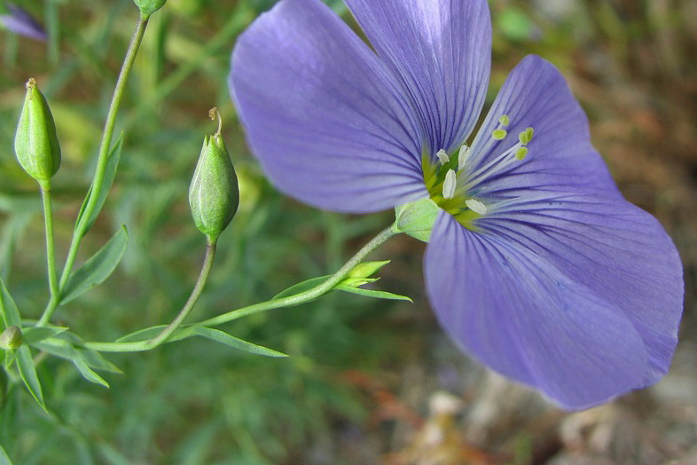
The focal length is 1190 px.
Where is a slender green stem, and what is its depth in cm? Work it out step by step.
Location: (268, 303)
Edges: (90, 348), (395, 231)
Apparent span = √((395 - 90)² + (348 - 231)²) = 327 px
Actual span ≈ 1.9 cm
Depth = focal length · actual span / apparent span = 1190 · 1.9 / 327 = 6.9 cm
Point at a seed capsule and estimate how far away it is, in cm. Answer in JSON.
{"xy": [214, 186], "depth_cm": 6.9}
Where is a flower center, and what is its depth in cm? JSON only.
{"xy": [463, 178], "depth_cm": 8.0}
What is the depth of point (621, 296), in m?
0.075
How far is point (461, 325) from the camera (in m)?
0.061
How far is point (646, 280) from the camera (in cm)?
7.5
